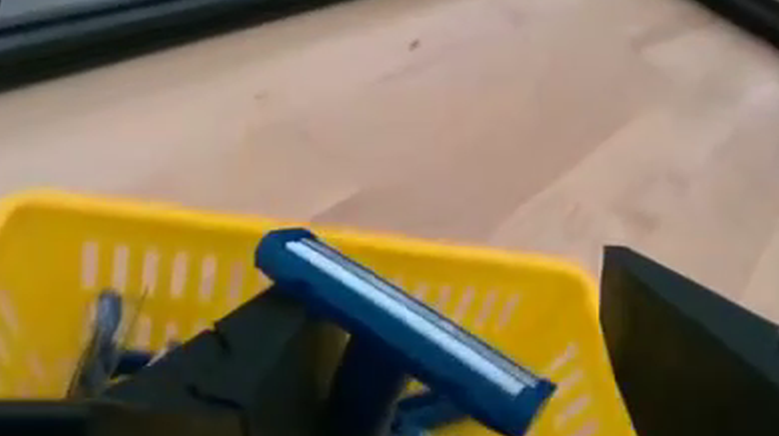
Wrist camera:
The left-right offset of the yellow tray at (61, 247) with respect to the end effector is 9 cm to the left.
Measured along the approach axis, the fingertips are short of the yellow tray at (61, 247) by 4 cm.
